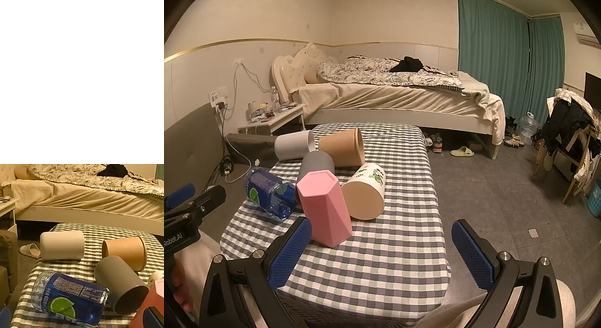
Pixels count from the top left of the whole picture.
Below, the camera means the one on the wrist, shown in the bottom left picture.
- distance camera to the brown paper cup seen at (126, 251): 0.332 metres
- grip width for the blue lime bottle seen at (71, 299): 0.063 metres
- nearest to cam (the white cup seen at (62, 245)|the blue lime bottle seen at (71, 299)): the blue lime bottle
